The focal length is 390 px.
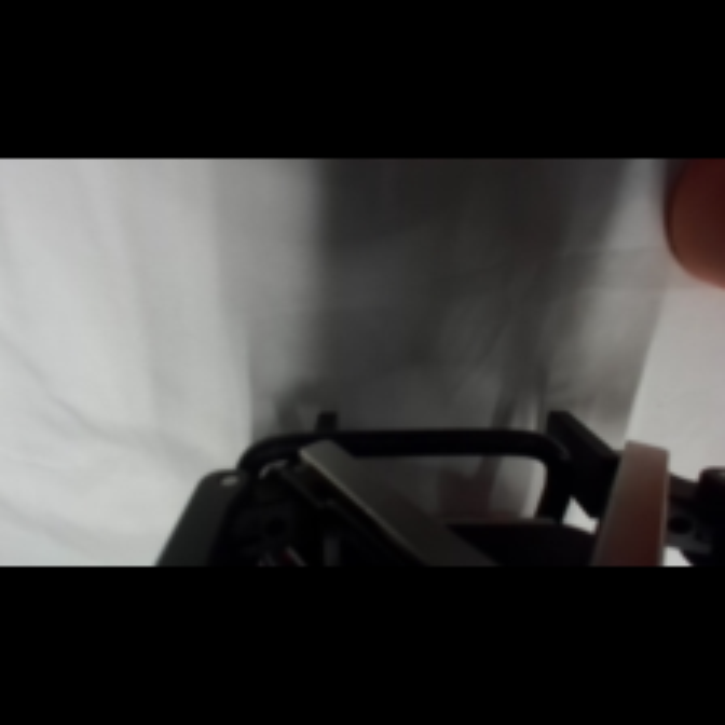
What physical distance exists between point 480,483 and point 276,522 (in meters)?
0.104

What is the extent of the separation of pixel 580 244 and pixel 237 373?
0.136 m

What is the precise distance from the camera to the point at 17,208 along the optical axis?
13.5 cm

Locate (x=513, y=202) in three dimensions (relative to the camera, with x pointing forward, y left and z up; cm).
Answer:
(13.3, -5.1, 5.6)

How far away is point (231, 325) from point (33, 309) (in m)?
0.074

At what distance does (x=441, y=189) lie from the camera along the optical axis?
5.20 inches

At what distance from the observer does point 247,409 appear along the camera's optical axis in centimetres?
16.2

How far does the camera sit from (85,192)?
133 millimetres

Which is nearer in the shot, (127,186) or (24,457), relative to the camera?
(127,186)

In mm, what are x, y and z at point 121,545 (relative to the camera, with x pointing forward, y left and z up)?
(189, 117, -86)

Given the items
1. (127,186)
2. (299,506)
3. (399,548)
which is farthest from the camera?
(127,186)

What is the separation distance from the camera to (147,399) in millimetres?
160

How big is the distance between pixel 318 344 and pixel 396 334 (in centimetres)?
3.0

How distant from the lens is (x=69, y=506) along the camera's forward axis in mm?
180

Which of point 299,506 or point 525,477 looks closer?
point 299,506

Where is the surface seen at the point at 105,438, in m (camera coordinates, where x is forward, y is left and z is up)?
(0.167, 0.111, -0.030)

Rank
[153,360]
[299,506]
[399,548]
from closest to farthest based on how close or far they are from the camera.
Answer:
1. [399,548]
2. [299,506]
3. [153,360]

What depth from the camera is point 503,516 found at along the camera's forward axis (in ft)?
0.596

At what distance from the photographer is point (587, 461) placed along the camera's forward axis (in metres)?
0.119

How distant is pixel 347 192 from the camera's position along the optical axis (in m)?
0.132

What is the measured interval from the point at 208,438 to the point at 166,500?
0.132 feet

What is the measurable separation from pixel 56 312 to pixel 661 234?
0.222 meters
